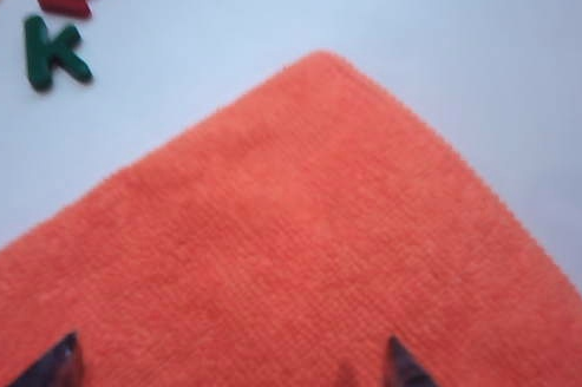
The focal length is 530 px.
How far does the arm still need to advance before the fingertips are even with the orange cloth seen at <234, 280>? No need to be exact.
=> 4 cm along the approach axis.
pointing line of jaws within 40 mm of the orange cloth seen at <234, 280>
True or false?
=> True.
